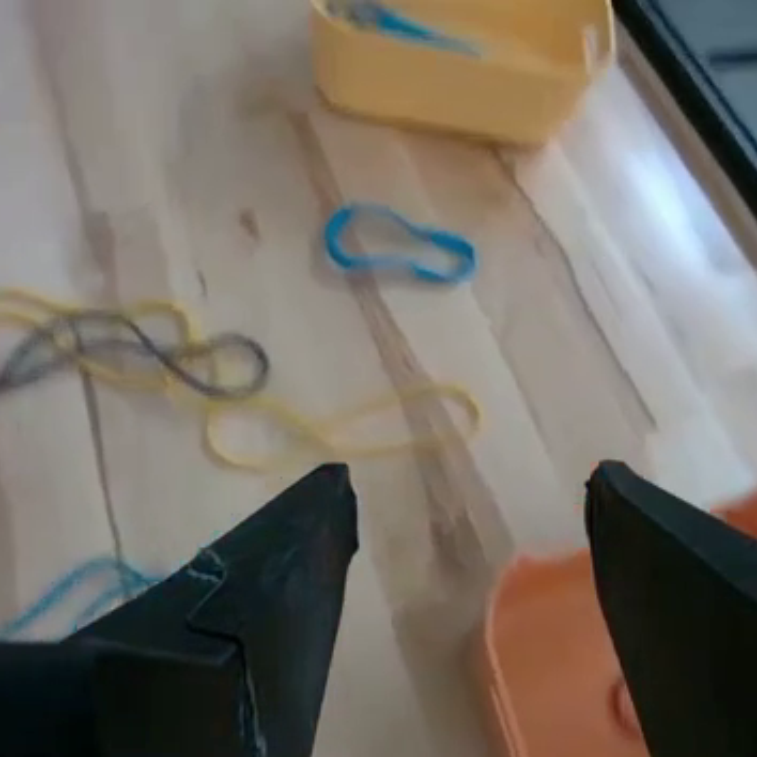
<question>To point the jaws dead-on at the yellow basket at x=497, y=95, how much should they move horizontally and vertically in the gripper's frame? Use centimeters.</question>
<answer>2.9 to the right and 6.6 up</answer>
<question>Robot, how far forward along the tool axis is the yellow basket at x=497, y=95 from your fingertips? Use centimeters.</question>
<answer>27.8</answer>
